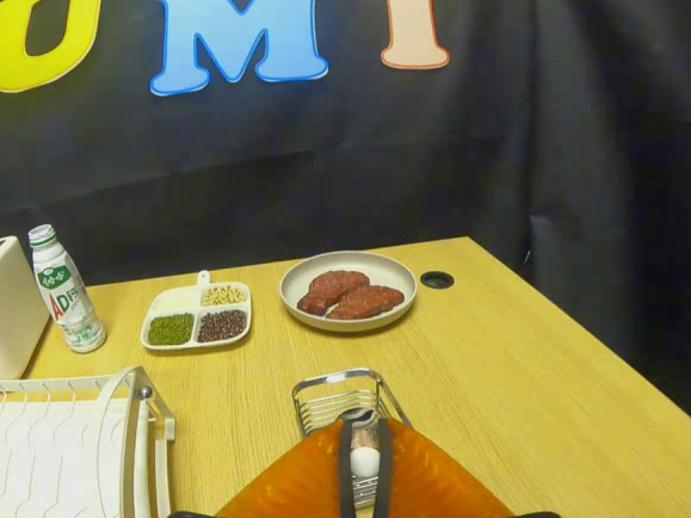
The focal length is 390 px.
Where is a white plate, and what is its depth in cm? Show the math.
Location: (386, 271)
Endpoints: (279, 291), (415, 291)
Apparent size = 415 − 279 = 136 px
True size ≈ 19.2 cm
Depth = focal length × true size / apparent size = 390 × 19.2 / 136 = 55.1 cm
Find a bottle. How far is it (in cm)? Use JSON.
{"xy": [61, 287], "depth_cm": 36.1}
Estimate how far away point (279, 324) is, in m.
0.497
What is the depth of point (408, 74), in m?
0.752
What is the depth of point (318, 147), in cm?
75.6
